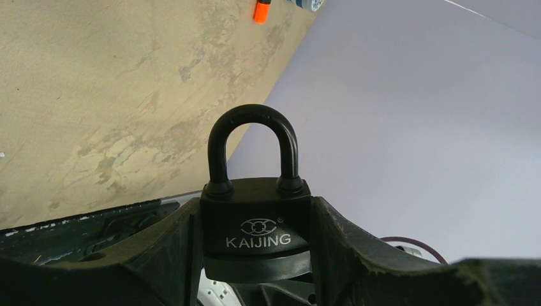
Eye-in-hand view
the black KAIJING padlock depth estimate: 120 mm
the black KAIJING padlock span across: 50 mm
the black KAIJING padlock span: 80 mm
